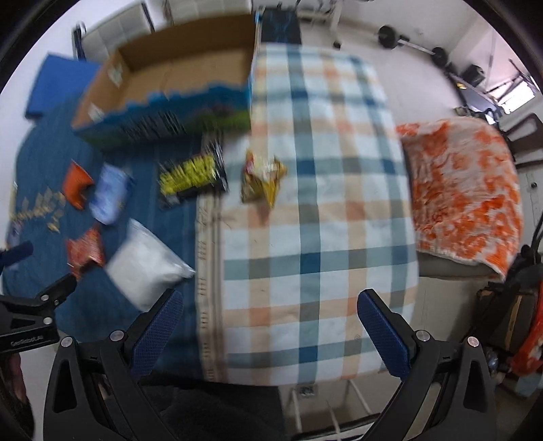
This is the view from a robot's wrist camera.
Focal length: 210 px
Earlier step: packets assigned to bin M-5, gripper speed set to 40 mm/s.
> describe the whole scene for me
A camera looks down at a table covered with a blue, white and tan checked cloth. Small packets in several colours lie on the left half near an open cardboard box, while most of the right half is clear. An orange patterned plastic bag sits off the right side of the table, and black gripper parts show at the bottom.
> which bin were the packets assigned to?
M-5
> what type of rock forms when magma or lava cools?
Igneous rock
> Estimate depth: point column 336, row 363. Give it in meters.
0.305
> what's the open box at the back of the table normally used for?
Holding or shipping items
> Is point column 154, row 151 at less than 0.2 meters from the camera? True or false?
False
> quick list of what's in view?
A table with a checked cloth, an open cardboard box, several small packets, an orange and white plastic bag, and black gripper parts at the edges.
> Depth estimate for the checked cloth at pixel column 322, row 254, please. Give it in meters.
0.328
